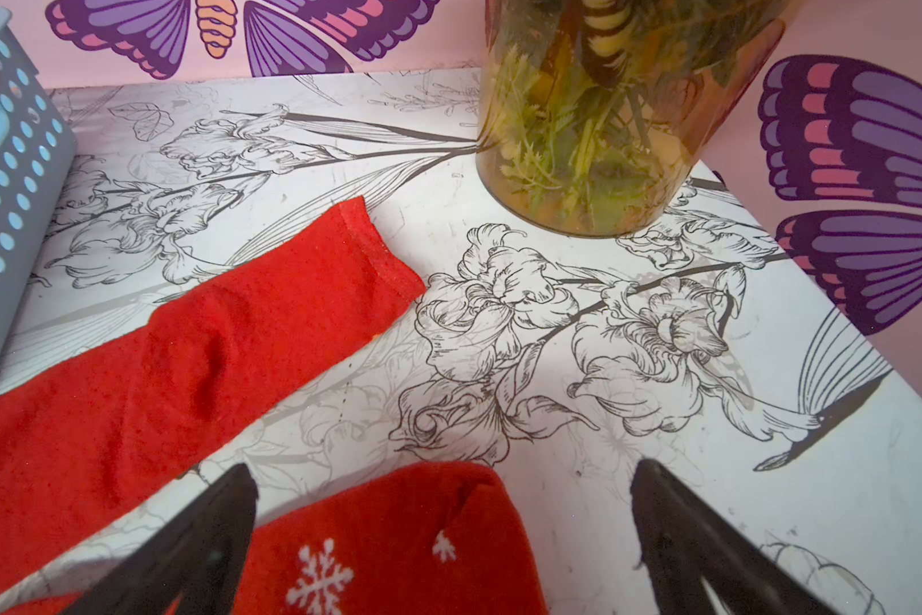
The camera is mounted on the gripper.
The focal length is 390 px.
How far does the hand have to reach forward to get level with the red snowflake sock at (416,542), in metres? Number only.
0.023
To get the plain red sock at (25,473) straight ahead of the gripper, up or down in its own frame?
down
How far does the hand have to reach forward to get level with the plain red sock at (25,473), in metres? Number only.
0.037
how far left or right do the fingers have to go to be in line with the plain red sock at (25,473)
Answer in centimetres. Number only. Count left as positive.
+16.5
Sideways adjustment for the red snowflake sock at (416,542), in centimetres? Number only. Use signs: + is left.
+1.1
